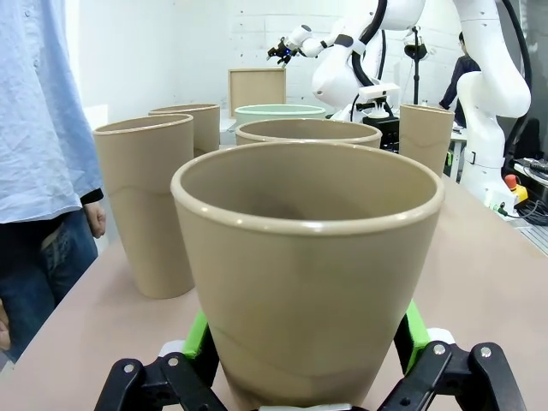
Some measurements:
How much distance separates the camera from pixel (72,323)? Roughly is fine.
=> About 237 mm
How far apart, point to point, are pixel (72,323) and pixel (152,277)? Roughly is fine.
=> About 96 mm
Please compute the straight-line distance between pixel (130,164) and pixel (355,19). Roughly is fine.
=> About 628 mm
Range to pixel (355,19)? Roughly is fine.
=> About 598 mm
